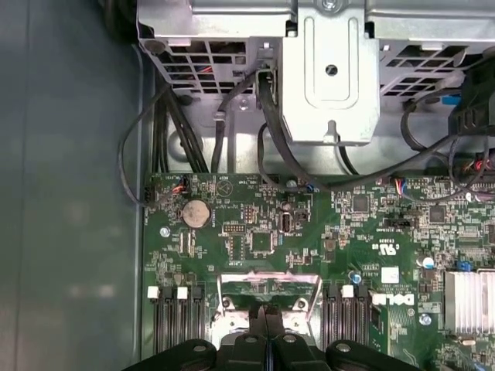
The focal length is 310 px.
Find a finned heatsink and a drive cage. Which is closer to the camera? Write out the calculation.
Finned heatsink: at (471, 302), depth ≈ 21.9 cm
Drive cage: at (332, 69), depth ≈ 15.2 cm
Comparison: 15.2 < 21.9
Closer to the camera: drive cage
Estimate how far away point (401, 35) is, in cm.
15.3
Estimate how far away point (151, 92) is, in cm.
23.4
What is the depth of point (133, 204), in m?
0.217
